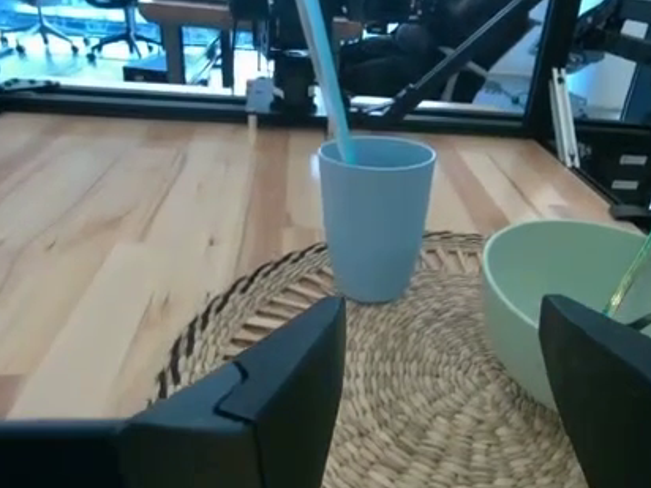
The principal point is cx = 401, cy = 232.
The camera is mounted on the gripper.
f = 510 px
What would the coordinates of the cup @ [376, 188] be in the camera's reference frame (x right, y down, z forward), in m?
(-0.014, -0.027, 0.315)
In the camera's frame, with x right, y down, z forward, what is the (x, y, z) position of the straw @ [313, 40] in m?
(-0.047, -0.106, 0.280)
